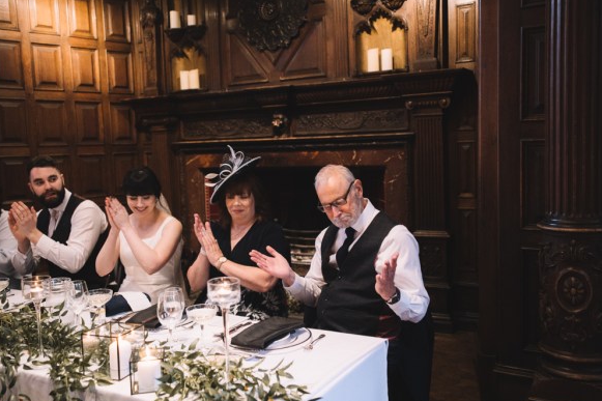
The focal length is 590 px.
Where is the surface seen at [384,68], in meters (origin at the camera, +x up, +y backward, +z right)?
(0.98, -4.43, 0.63)

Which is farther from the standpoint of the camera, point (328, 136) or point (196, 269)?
point (328, 136)

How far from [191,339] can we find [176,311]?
22 cm

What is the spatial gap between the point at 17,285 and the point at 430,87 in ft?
9.44

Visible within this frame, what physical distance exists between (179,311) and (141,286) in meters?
1.21

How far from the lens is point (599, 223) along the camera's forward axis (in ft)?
7.85

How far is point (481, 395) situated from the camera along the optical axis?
9.96 ft

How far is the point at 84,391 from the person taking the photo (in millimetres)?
1613

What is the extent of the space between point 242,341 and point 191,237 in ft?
12.5

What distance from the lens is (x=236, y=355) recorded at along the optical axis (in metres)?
1.78

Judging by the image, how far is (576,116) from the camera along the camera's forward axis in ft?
7.74

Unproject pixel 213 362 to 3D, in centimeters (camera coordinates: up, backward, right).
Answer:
(-45, -164, -24)

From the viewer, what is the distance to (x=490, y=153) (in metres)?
2.85

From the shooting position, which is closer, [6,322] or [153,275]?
[6,322]

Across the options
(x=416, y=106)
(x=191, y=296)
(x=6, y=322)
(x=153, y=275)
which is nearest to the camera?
(x=6, y=322)

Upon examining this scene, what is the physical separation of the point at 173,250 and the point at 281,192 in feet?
8.41

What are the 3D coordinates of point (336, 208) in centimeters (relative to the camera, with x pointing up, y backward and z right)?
(-3, -237, 14)

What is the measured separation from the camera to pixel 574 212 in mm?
2407

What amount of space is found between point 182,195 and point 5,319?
11.6 feet

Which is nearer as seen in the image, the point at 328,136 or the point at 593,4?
the point at 593,4

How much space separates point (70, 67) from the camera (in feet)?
17.5

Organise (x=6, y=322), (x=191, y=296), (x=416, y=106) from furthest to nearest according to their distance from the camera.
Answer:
1. (x=191, y=296)
2. (x=416, y=106)
3. (x=6, y=322)

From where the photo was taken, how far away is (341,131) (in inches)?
185
